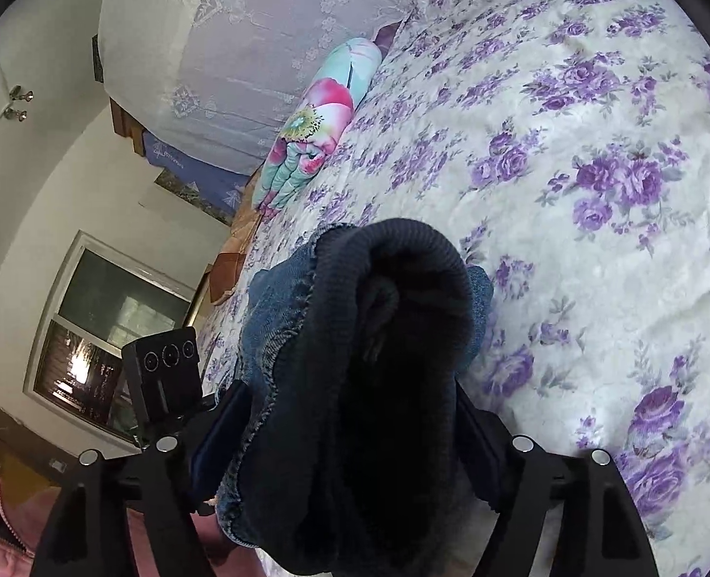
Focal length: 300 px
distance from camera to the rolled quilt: 0.491 meters
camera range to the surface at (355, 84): 0.550 meters
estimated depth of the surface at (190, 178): 1.554 meters
